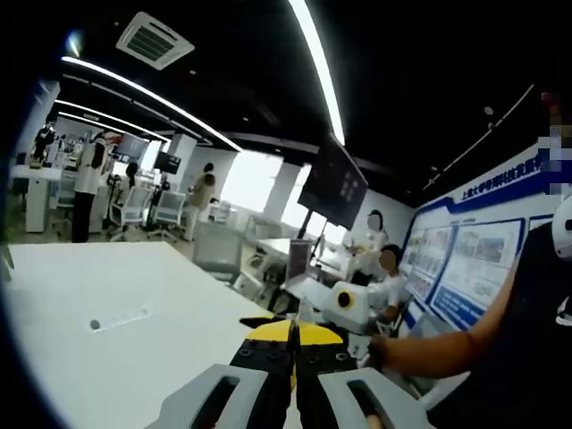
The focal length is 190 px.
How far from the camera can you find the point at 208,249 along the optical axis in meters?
1.40

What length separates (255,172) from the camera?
206.77 inches

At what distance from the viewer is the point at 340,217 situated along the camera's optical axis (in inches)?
40.85

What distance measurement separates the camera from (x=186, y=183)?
5698 millimetres

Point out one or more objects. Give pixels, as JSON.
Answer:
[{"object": "table", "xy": [107, 295]}]

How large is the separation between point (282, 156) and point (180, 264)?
189.71 inches

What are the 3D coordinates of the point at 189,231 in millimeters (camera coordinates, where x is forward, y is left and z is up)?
(3206, 2017, 52)

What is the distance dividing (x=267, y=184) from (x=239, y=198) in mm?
926

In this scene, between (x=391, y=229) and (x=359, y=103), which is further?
(x=391, y=229)

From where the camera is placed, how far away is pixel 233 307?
2.447 ft

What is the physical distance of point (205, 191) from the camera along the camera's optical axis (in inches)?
126.39

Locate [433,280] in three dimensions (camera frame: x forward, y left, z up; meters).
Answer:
(1.907, -1.754, -0.594)

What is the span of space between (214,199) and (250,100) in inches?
100.04

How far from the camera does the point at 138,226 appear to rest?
2.70 meters

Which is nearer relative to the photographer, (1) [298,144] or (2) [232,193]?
(1) [298,144]

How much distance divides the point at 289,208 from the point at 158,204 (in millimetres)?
3255

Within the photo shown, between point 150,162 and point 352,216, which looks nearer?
point 352,216

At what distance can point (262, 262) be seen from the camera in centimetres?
234.4
